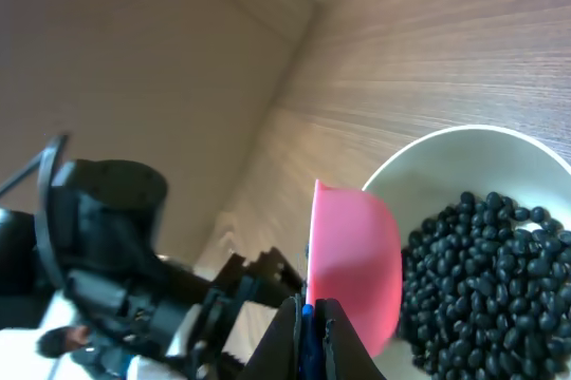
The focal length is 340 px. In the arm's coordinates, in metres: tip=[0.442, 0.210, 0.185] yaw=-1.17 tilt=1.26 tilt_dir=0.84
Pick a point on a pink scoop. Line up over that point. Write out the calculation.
Pink scoop: at (354, 269)
Going straight down, the gripper lands at: (552, 364)
Gap right in the picture ≈ -0.002 m
Gap up in the picture ≈ 0.018 m
Picture right, in the arm's axes = (cos(yaw), sin(yaw)) = (cos(-1.17), sin(-1.17)) = (0.390, -0.921)
Picture up, in the arm's axes = (-sin(yaw), cos(yaw)) = (0.921, 0.390)
Move = gap right × picture right + gap up × picture up = -0.002 × (0.390, -0.921) + 0.018 × (0.921, 0.390) = (0.016, 0.009) m
Goal = tip + move = (0.442, 0.210) + (0.016, 0.009) = (0.458, 0.219) m
Distance to move = √(0.016² + 0.009²) = 0.018 m
Lined up before moving (within 0.02 m)? 0.018 < 0.02, so yes
